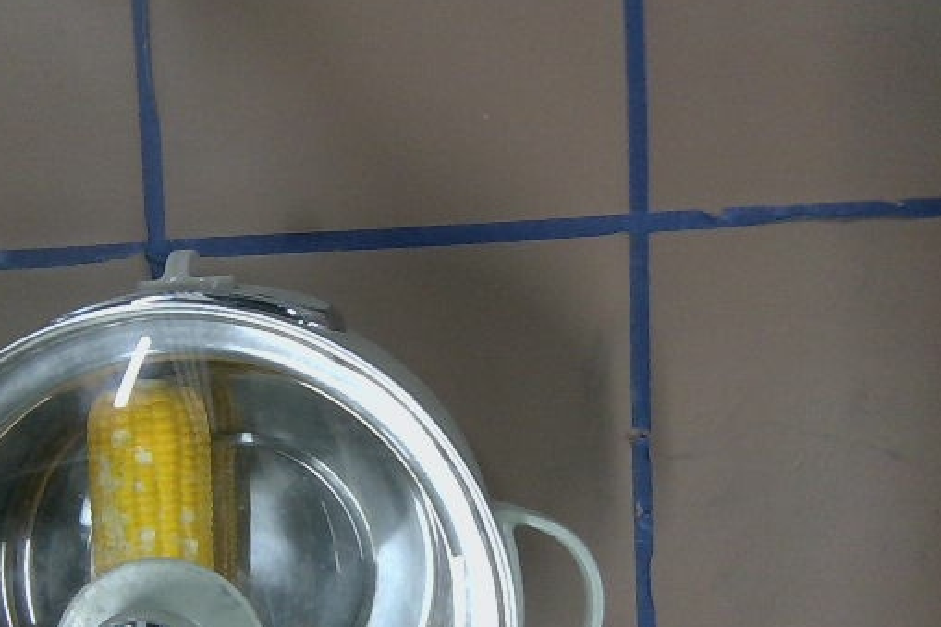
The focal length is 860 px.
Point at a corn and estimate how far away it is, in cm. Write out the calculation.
Pixel: (152, 441)
Edge pixels: (89, 478), (211, 472)
Apparent span = √((211 - 89)² + (478 - 472)²) = 122 px
Actual span ≈ 4.9 cm
Distance from the camera = focal length · actual span / apparent span = 860 · 4.9 / 122 = 34.5 cm
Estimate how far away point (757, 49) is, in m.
0.421
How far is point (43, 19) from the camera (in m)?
0.421
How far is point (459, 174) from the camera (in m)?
0.427
